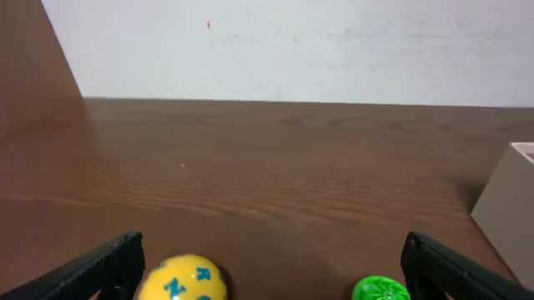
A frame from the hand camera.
Measured at the fingertips, my distance to the yellow ball near (x=186, y=279) is 0.129 metres.
